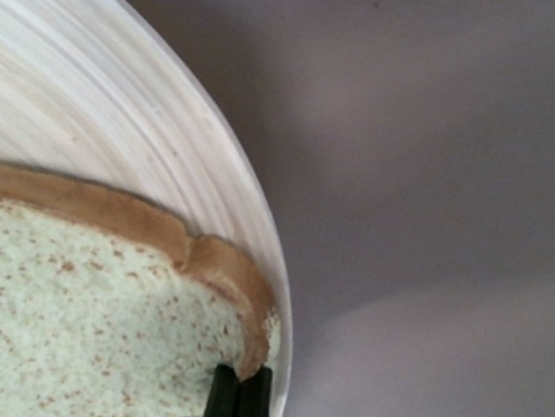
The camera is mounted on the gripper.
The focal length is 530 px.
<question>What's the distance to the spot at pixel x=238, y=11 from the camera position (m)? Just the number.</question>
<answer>0.162</answer>
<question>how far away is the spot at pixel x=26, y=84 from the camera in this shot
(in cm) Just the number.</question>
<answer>14.3</answer>
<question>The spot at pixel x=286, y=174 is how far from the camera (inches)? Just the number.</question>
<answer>7.3</answer>
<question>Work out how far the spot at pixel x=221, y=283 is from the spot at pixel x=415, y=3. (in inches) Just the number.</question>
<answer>4.1</answer>
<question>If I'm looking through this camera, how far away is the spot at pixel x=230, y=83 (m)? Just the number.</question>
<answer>0.171</answer>
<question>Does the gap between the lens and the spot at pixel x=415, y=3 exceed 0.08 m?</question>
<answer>yes</answer>
